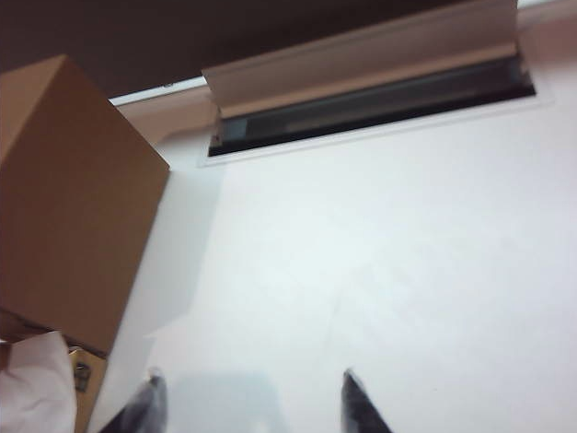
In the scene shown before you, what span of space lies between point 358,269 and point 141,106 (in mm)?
446

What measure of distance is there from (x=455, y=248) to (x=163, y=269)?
0.296m

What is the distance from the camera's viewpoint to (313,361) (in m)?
0.349

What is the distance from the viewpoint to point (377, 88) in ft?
1.648

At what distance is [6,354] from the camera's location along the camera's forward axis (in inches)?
14.88

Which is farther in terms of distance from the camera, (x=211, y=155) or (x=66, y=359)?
(x=211, y=155)

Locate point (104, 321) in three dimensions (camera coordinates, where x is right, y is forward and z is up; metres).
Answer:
(-0.177, 0.408, -0.100)

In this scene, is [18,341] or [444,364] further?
[18,341]

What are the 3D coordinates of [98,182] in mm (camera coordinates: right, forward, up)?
(-187, 418, 33)

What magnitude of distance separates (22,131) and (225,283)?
0.219 meters

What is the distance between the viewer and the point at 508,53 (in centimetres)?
46.5

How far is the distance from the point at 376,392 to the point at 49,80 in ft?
1.269

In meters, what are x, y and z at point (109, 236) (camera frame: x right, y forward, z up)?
(-0.179, 0.424, -0.020)

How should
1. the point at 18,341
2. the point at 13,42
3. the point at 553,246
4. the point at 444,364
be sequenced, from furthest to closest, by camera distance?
the point at 13,42 → the point at 18,341 → the point at 553,246 → the point at 444,364

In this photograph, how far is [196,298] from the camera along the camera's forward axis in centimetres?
41.9

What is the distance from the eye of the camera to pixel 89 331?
1.283 ft

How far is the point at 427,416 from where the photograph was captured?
0.301 metres

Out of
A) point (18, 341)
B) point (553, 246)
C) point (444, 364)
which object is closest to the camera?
point (444, 364)

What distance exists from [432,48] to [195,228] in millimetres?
345

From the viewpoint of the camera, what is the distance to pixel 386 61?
507 millimetres

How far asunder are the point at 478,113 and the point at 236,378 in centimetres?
35.2

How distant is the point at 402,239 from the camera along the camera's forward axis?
1.257ft

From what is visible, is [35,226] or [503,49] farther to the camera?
[503,49]
